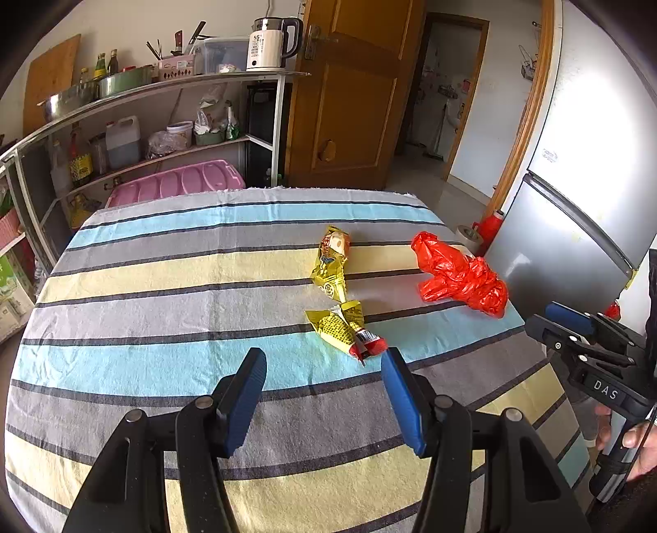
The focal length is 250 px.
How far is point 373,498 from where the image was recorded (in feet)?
0.363

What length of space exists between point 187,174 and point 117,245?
763mm

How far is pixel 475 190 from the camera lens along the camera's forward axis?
2053mm

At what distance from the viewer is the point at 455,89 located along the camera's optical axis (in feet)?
7.761

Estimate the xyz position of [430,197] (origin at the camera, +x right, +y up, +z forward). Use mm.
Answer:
(834, 711, 1797)

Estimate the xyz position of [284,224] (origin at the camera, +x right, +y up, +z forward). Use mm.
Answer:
(-50, 76, 296)

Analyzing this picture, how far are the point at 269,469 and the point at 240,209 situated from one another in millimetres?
293

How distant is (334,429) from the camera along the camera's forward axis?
14.3cm

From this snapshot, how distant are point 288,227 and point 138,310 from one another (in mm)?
190

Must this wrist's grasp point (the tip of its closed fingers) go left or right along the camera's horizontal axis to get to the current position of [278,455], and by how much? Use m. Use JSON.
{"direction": "left", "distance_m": 0.028}

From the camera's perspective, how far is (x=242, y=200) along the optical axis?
323mm

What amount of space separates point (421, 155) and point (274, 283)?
3.377m

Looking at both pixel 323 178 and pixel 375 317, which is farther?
pixel 323 178

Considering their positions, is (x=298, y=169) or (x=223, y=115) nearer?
(x=223, y=115)

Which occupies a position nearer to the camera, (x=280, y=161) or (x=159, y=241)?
(x=159, y=241)

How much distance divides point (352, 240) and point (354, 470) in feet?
0.776

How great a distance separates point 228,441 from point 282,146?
4.032 ft

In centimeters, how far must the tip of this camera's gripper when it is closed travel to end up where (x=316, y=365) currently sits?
5.0

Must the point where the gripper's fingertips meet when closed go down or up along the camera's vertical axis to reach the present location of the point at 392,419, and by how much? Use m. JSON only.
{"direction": "down", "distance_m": 0.056}

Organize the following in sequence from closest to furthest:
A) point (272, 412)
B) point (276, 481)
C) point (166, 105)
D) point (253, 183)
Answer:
1. point (276, 481)
2. point (272, 412)
3. point (166, 105)
4. point (253, 183)

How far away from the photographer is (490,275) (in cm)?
20.7

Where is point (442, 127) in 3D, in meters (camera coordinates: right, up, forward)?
(1.694, 2.313, 2.822)

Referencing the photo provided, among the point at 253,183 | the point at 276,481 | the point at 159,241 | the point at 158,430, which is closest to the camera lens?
the point at 158,430

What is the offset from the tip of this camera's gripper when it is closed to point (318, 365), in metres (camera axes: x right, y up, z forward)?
(-0.005, -0.021, 0.044)

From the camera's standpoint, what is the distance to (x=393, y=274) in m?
0.257

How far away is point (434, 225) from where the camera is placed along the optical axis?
1.160 feet

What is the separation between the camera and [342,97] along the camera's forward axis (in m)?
0.973
